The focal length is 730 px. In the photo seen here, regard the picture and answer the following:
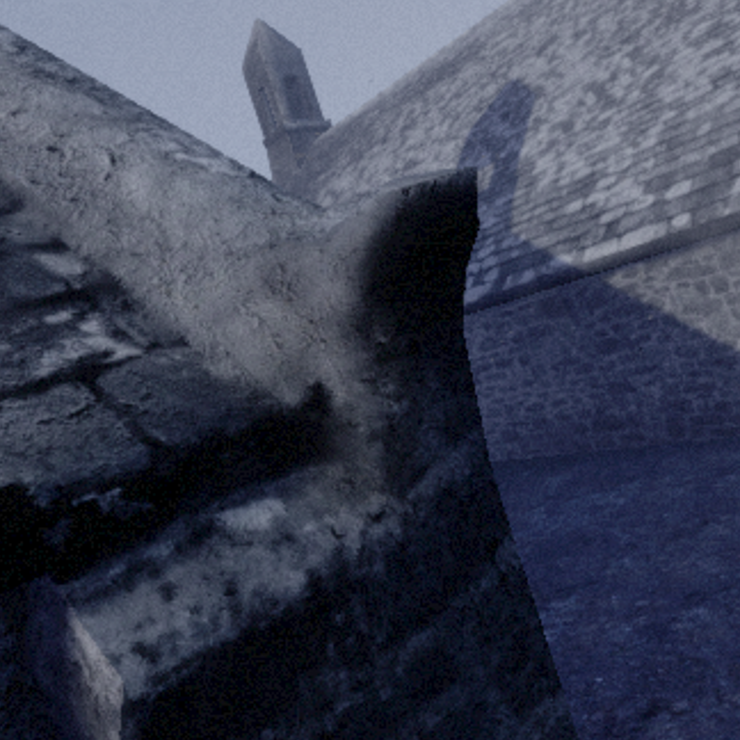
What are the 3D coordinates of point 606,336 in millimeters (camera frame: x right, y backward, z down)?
(3531, -11202, -435)

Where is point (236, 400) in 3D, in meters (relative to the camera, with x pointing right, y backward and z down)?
(-0.34, -1.83, 0.09)

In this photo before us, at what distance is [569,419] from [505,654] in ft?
34.2

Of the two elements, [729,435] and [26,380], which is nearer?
[26,380]

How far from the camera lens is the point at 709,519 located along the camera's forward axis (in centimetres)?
764

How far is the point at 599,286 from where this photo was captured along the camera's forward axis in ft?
36.4

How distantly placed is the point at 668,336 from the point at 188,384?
9.86 m

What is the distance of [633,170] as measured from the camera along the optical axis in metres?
11.3

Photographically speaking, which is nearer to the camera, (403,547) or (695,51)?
(403,547)

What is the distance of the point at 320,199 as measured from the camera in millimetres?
20544

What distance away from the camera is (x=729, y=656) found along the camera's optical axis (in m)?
5.10

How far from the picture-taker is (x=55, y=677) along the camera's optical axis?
1.46 metres

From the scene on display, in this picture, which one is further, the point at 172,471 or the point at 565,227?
the point at 565,227

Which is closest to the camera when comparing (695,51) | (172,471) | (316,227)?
(172,471)

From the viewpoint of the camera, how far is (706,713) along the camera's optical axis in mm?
4551

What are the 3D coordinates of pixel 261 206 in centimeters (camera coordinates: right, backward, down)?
(-32, -218, -46)

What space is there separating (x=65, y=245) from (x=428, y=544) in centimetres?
145

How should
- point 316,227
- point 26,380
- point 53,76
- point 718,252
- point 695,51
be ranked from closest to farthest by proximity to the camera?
point 26,380 < point 316,227 < point 53,76 < point 718,252 < point 695,51

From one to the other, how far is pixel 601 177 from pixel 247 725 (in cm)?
1162

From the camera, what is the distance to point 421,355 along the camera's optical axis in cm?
194

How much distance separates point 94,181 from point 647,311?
960cm

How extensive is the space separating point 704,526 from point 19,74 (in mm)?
7223

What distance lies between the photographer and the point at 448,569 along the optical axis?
1.88 m
